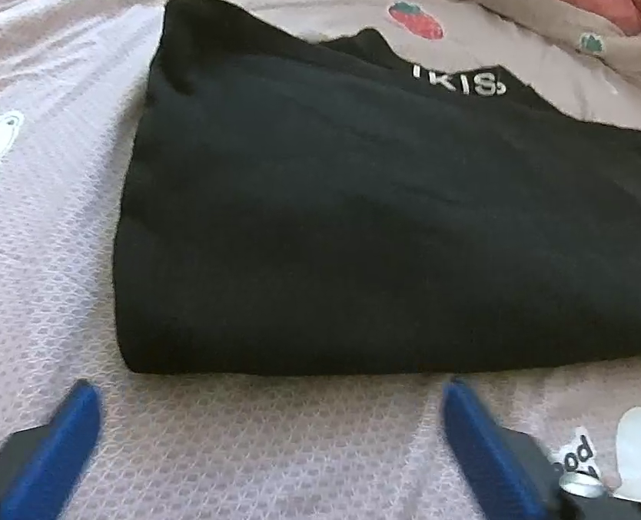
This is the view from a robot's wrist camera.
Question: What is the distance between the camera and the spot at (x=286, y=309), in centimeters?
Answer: 16.4 cm

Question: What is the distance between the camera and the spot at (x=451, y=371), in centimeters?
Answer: 18.3 cm

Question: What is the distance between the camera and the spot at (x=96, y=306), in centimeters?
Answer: 15.8 cm

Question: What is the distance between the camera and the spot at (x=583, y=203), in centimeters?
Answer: 26.6 cm

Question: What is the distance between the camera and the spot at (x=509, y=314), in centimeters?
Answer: 19.1 cm

